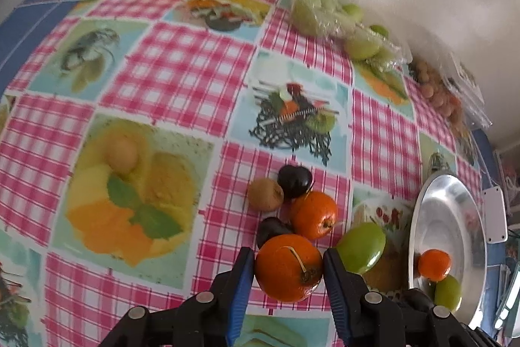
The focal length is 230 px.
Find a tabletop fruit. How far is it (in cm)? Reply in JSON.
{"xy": [287, 263], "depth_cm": 10.7}
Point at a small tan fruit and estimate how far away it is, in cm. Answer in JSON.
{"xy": [266, 196], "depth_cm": 16.1}
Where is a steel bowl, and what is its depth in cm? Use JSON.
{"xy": [447, 222], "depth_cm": 28.0}
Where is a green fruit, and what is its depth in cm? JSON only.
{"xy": [360, 247], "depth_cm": 17.2}
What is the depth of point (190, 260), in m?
0.150
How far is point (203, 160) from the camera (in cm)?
17.2
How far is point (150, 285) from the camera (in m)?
0.133
